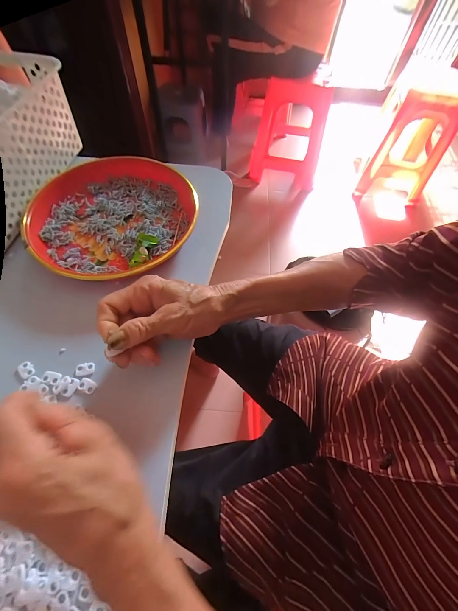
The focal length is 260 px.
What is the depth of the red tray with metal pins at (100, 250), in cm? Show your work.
Endpoints: (22, 218), (197, 218)
Real size: about 23.6 cm
Size in pixels = 197 - 22 = 175 px
Distance = focal length * real size / size in pixels = 260 * 23.6 / 175 = 35.1 cm
